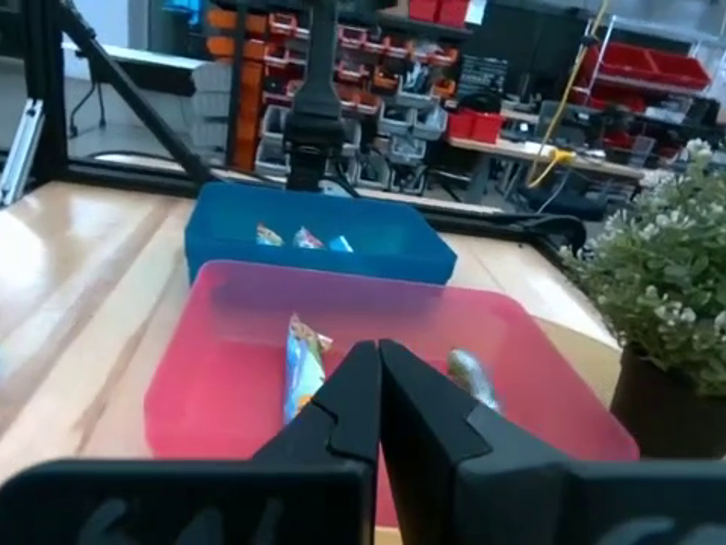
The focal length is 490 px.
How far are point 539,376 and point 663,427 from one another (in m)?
0.082

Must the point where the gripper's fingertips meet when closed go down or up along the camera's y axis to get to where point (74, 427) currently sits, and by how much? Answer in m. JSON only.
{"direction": "down", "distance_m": 0.076}

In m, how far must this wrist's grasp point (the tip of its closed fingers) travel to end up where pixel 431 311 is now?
0.308

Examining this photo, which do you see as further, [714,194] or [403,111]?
[403,111]

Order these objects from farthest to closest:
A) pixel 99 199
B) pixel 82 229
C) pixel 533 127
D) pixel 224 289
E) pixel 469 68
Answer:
pixel 469 68
pixel 533 127
pixel 99 199
pixel 82 229
pixel 224 289

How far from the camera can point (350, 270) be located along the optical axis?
441mm

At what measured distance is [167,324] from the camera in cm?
40.0

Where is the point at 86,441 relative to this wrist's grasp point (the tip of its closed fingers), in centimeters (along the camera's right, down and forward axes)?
(-16.7, 8.1, 16.7)

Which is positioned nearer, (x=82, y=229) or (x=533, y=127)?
(x=82, y=229)

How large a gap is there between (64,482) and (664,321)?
1.006ft

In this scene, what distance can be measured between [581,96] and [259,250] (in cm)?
432.8

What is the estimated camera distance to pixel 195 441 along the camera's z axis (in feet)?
0.960

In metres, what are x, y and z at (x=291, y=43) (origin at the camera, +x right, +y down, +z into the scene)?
(-0.358, -1.128, 2.384)

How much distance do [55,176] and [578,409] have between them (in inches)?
27.37

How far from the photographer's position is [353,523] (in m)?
0.035

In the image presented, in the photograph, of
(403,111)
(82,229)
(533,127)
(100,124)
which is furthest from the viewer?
(100,124)

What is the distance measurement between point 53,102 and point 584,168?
247.0 cm

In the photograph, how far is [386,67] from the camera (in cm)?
219.4

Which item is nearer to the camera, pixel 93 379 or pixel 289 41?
pixel 93 379

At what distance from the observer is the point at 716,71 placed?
4061 mm

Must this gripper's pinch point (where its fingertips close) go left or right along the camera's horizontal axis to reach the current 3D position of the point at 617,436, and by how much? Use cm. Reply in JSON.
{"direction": "right", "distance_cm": 13.4}

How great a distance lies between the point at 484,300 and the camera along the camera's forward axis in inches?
16.19

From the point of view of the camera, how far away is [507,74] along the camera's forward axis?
4.091m

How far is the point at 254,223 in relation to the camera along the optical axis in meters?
0.570

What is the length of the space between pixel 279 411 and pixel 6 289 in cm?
26.9

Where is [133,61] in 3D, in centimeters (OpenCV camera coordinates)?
(-153.5, -141.2, 315.1)

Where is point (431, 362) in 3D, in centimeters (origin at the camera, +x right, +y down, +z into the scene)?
(5.8, 7.7, 42.5)
